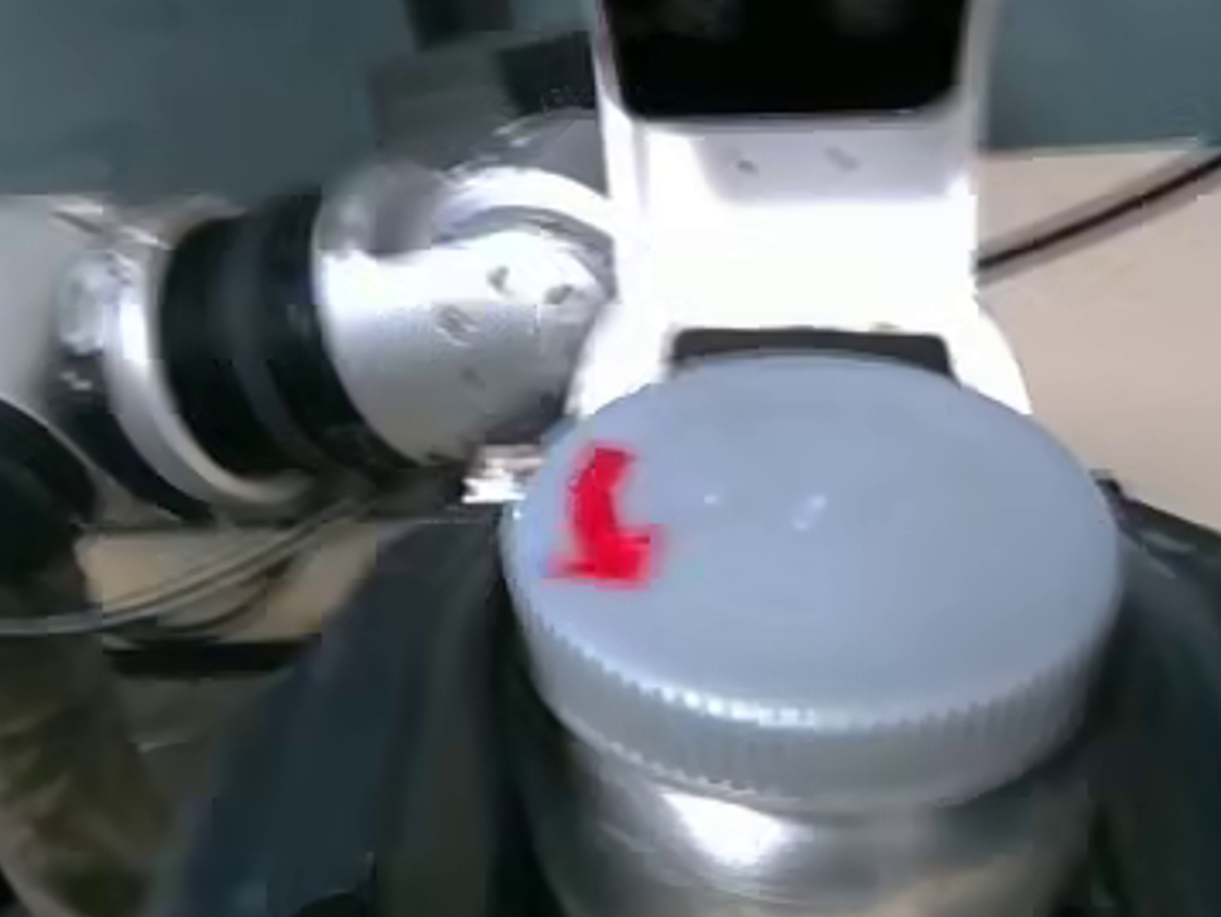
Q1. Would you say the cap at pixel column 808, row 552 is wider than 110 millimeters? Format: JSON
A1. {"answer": false}

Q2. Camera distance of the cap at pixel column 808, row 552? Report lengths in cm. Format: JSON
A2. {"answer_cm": 10.7}

